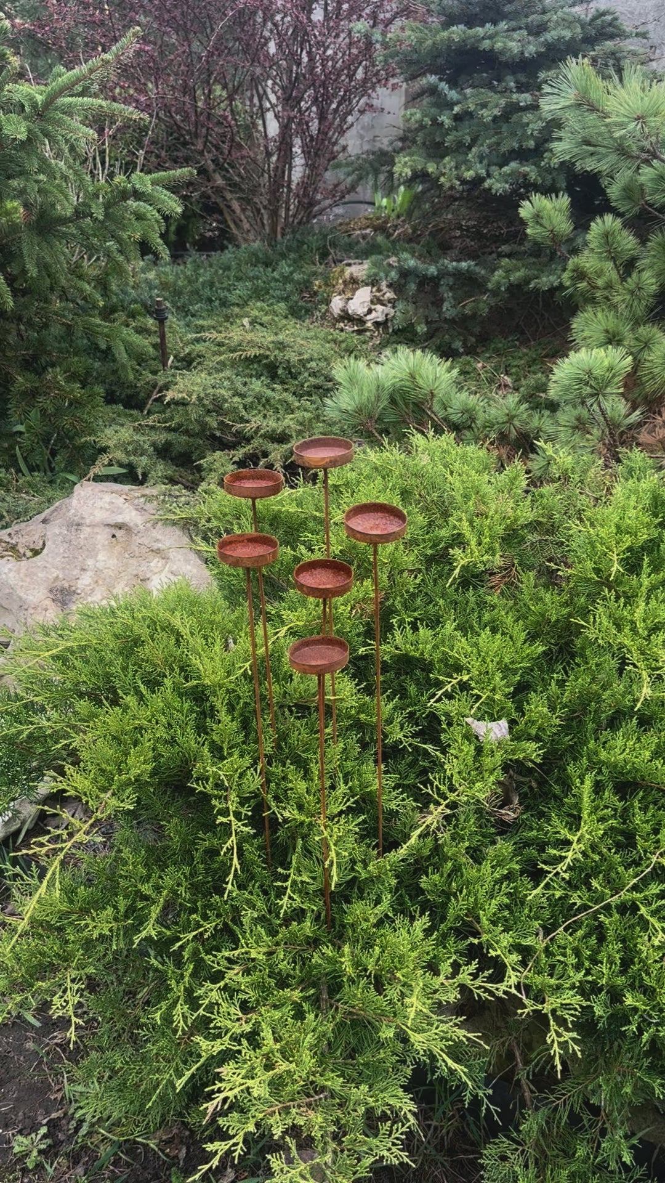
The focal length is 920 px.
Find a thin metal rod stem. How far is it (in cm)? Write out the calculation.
Pixel: (378, 702)
Endpoints: (374, 543), (381, 856)
Size in pixels = √((381 - 374)² + (856 - 543)²) = 313 px
Real size ≈ 42.0 cm
Depth = focal length × real size / size in pixels = 920 × 42.0 / 313 = 123.5 cm
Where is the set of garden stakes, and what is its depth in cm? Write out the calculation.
Pixel: (316, 588)
Endpoints: (305, 443), (327, 922)
Size in pixels = √((327 - 305)² + (922 - 443)²) = 480 px
Real size ≈ 58.7 cm
Depth = focal length × real size / size in pixels = 920 × 58.7 / 480 = 112.5 cm
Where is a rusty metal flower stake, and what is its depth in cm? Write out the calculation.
Pixel: (377, 533)
Endpoints: (377, 502), (380, 857)
Size in pixels = √((380 - 377)² + (857 - 502)²) = 355 px
Real size ≈ 43.8 cm
Depth = focal length × real size / size in pixels = 920 × 43.8 / 355 = 113.5 cm
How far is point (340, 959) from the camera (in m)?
1.17
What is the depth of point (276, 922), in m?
1.22
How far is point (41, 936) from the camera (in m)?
1.23
